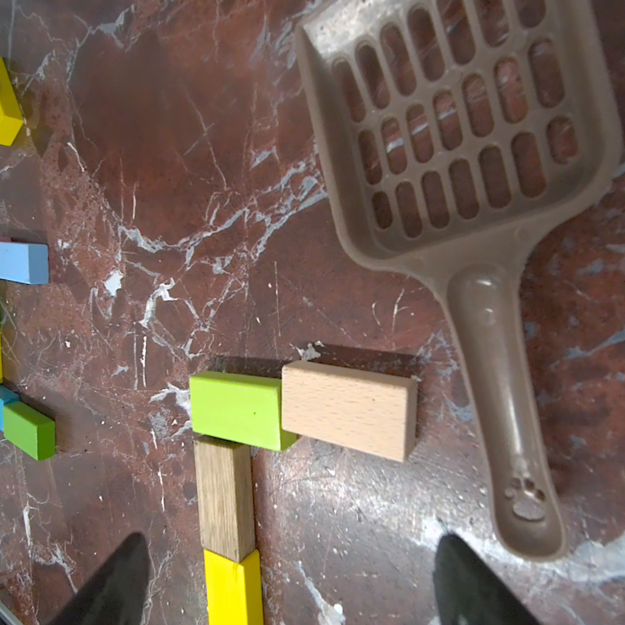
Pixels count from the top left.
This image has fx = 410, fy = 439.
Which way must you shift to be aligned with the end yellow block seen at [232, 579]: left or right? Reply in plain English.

To reach the end yellow block seen at [232, 579], the hand has to go left.

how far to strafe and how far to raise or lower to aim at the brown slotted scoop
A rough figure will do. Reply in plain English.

Depth aside, aligning with the brown slotted scoop needs a move of 6 cm right and 10 cm up.

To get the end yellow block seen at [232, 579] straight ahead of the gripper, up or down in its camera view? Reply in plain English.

To face the end yellow block seen at [232, 579] head-on, the arm should shift in its camera frame down.

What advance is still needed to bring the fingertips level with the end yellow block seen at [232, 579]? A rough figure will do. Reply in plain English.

Looking down the gripper's axis, the fingertips are behind the end yellow block seen at [232, 579] by 8 cm.

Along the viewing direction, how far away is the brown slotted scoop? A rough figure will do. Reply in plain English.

The z-distance from the camera to the brown slotted scoop is 15 cm.

